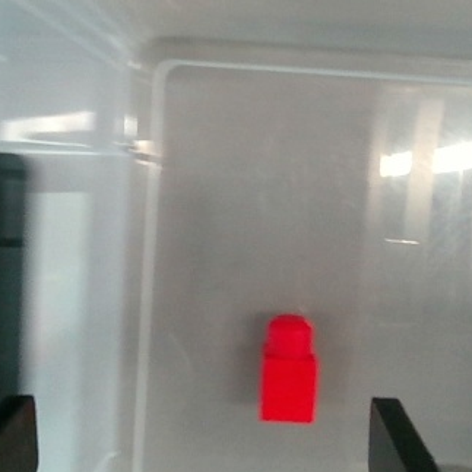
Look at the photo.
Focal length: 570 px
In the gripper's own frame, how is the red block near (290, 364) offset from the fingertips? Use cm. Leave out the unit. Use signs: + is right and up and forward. [4, -3, 15]
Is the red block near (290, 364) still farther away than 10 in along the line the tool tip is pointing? Nope
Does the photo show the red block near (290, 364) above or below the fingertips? Above
